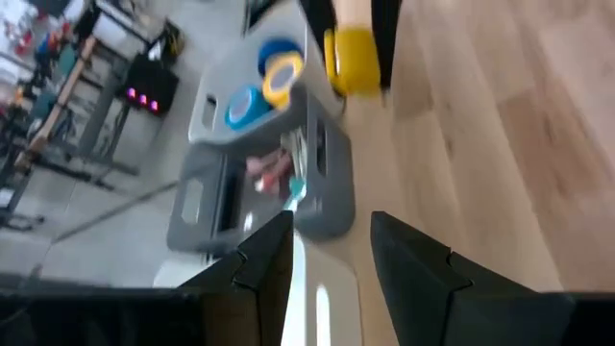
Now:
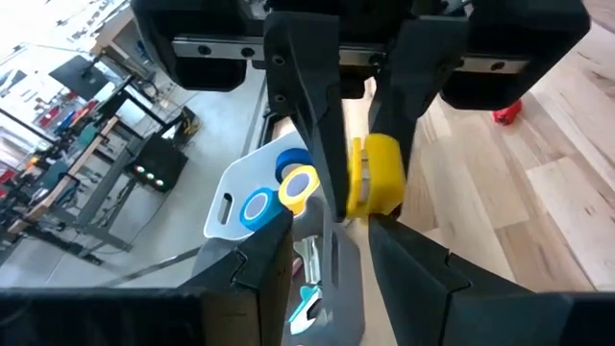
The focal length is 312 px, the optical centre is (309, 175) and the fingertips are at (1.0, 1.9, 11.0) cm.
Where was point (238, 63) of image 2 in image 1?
out of view
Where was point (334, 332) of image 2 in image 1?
[324, 218]
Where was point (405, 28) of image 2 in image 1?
out of view
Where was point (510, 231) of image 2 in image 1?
[513, 103]
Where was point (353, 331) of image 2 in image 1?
[343, 216]
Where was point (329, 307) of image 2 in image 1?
[318, 194]
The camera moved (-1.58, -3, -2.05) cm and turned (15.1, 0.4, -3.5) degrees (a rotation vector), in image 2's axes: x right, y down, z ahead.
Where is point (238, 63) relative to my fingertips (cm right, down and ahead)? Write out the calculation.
In image 1: out of view, so can't triangulate
Estimated depth: about 16.8 cm
Right of the camera = (x - centre x) * depth / focal length = (238 - 309) * 16.8 / 312 = -3.8 cm
Down from the camera = (y - centre y) * depth / focal length = (63 - 175) * 16.8 / 312 = -6.0 cm
Offset = (right, down, depth) - fingertips = (-3.8, -6.0, 16.8) - (1.0, 1.9, 11.0) = (-4.8, -7.9, 5.8) cm
Between the fingers? no
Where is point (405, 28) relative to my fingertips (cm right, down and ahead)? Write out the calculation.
In image 1: out of view, so can't triangulate
Estimated depth: about 11.8 cm
Right of the camera = (x - centre x) * depth / focal length = (405 - 309) * 11.8 / 312 = 3.6 cm
Down from the camera = (y - centre y) * depth / focal length = (28 - 175) * 11.8 / 312 = -5.6 cm
Offset = (right, down, depth) - fingertips = (3.6, -5.6, 11.8) - (1.0, 1.9, 11.0) = (2.6, -7.5, 0.8) cm
Between the fingers? no
